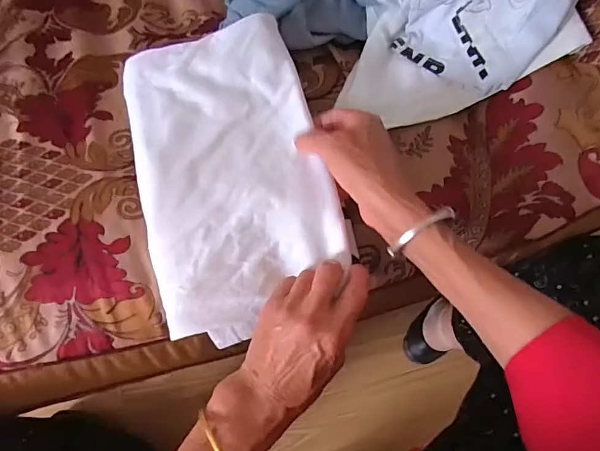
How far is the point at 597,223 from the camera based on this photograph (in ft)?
1.274

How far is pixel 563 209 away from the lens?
385 mm

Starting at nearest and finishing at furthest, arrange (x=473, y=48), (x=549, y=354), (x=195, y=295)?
(x=549, y=354)
(x=195, y=295)
(x=473, y=48)

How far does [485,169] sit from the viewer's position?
0.404 metres

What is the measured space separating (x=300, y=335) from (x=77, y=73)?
0.378 metres

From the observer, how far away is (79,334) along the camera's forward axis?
395mm

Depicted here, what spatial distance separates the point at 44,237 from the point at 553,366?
0.417m

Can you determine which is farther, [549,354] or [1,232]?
[1,232]

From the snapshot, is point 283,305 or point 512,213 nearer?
point 283,305

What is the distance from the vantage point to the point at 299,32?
1.514ft

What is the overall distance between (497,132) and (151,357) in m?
0.380

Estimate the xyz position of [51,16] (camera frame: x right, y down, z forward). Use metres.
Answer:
(-0.288, -0.242, 0.513)

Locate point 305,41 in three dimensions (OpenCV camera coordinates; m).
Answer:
(0.005, -0.192, 0.462)

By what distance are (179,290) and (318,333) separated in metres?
0.127

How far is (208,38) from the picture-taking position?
425mm

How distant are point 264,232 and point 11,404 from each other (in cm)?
27.6

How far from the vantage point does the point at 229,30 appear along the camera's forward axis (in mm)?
424

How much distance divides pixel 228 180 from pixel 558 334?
0.910 feet

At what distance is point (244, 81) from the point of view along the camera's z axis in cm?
41.8

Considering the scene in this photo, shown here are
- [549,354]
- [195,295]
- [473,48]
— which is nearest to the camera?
[549,354]

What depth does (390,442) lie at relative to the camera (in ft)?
2.507

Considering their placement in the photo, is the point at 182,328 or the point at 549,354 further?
the point at 182,328

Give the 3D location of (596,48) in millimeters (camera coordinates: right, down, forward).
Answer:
(268, -159, 400)
